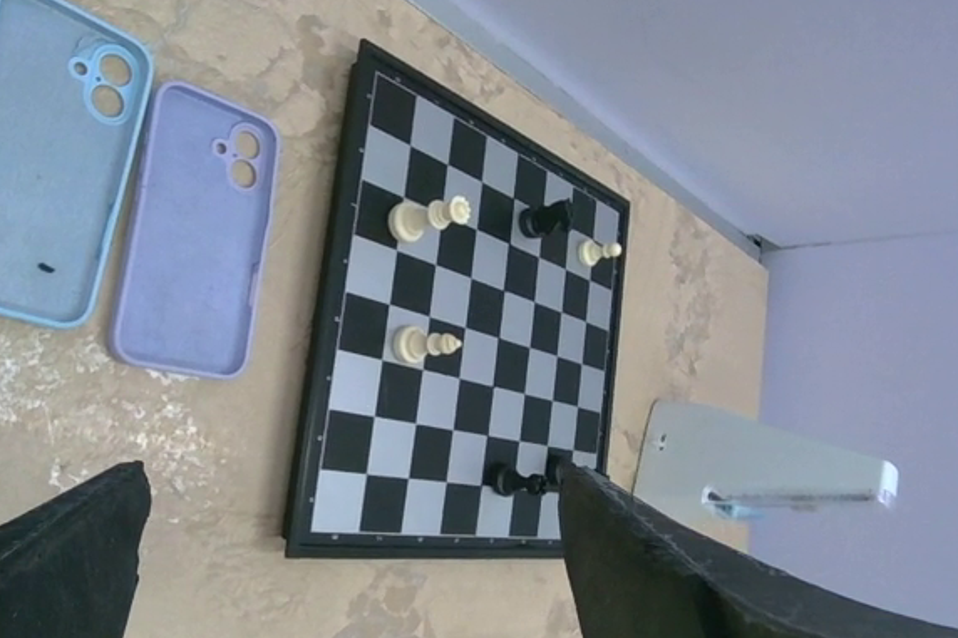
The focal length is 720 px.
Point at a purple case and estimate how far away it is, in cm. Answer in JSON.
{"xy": [193, 231], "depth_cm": 38.6}
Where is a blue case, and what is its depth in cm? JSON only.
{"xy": [32, 153], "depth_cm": 33.4}
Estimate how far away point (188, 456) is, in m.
0.387
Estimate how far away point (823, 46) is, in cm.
52.4
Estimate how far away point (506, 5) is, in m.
0.537
